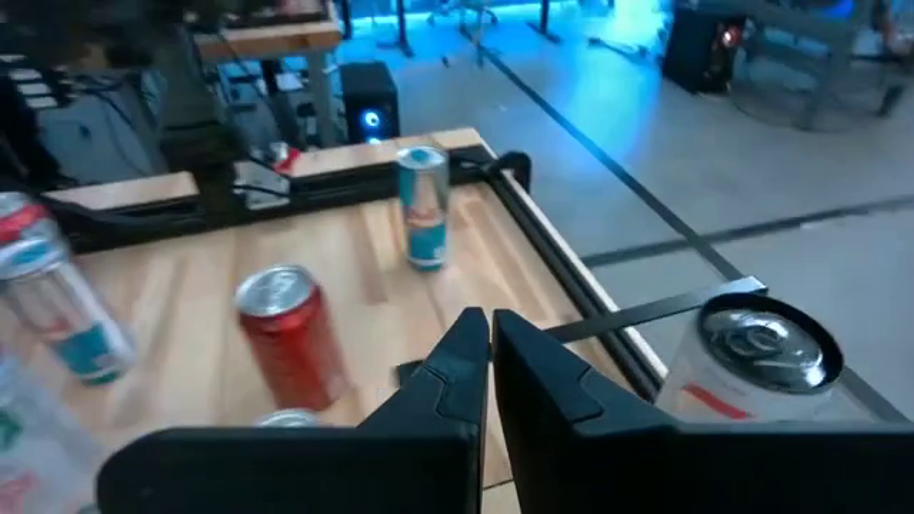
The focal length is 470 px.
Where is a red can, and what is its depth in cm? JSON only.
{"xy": [283, 313], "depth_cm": 32.4}
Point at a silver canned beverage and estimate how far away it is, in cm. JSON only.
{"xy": [757, 369], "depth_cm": 18.0}
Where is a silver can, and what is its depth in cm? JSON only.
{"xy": [49, 294], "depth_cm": 36.4}
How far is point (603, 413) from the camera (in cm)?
6.1
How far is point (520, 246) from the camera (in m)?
0.567
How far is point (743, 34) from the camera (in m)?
2.990
